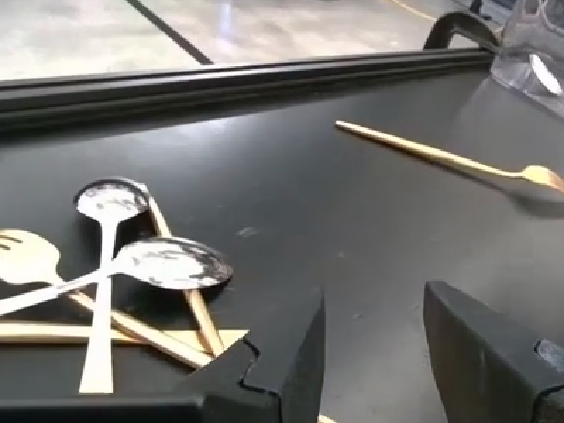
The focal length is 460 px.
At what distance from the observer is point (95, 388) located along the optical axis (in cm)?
16.3

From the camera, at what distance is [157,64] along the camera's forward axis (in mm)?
2146

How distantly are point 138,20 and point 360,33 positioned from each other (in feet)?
4.86

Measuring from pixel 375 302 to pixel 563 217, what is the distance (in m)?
0.21

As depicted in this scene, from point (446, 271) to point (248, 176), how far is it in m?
0.13

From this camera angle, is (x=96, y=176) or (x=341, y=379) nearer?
(x=341, y=379)

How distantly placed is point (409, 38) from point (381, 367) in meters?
3.50

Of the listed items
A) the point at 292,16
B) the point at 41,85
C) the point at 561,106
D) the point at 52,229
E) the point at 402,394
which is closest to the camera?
the point at 402,394

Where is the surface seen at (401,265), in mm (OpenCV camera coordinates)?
(69, 31, 257)

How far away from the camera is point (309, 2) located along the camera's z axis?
3434 mm

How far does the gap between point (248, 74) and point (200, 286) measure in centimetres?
21.3

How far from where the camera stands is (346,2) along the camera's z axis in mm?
3660

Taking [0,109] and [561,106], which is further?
[561,106]

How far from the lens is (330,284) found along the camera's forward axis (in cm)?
23.5

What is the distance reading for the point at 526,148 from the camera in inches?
16.52

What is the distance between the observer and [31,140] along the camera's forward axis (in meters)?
0.28

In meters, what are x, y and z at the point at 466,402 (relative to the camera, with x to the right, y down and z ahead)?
(0.033, 0.034, 0.077)

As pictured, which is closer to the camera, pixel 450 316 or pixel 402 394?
pixel 450 316

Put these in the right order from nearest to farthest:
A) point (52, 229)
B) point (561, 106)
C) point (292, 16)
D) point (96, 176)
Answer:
point (52, 229) < point (96, 176) < point (561, 106) < point (292, 16)

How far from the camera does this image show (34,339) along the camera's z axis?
0.18 metres

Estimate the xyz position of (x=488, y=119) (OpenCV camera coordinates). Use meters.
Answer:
(0.214, -0.096, 0.453)

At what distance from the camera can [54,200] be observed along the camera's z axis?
24.2 cm

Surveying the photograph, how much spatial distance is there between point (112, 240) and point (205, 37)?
98.13 inches
